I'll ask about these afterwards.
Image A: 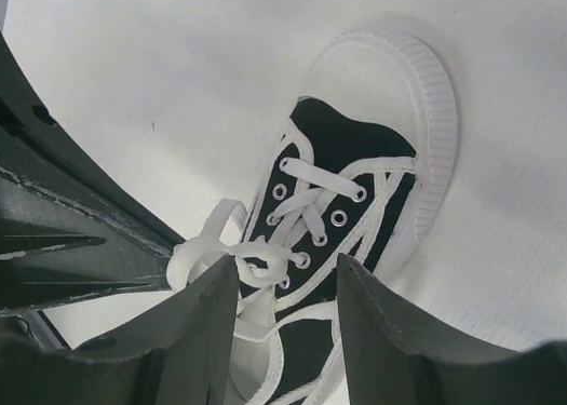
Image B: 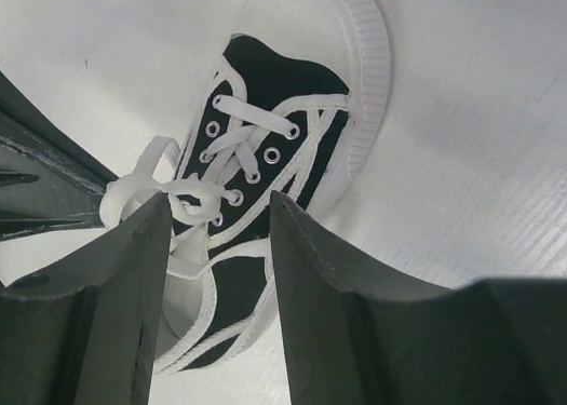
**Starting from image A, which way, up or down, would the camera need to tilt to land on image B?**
Down

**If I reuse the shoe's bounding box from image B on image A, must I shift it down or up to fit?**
Down

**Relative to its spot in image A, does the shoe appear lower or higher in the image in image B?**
Higher

